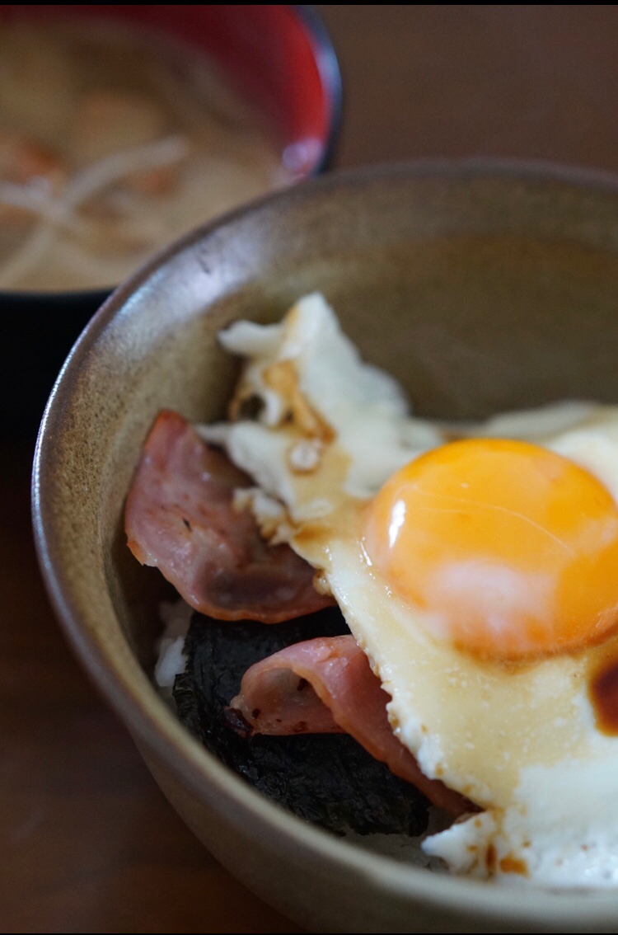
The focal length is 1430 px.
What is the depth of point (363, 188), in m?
0.307
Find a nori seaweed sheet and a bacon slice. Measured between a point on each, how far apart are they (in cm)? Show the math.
Nori seaweed sheet: pixel (292, 759), depth ≈ 25.5 cm
Bacon slice: pixel (331, 707), depth ≈ 24.8 cm
Difference in the image plane ≈ 1.3 cm
Depth difference = 25.5 − 24.8 = 0.7 cm
Straight-line distance = √(difference in the image plane² + depth difference²) = √(1.3² + 0.7²) = 1.5 cm
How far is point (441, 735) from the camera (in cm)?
24.4
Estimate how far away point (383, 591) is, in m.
0.265
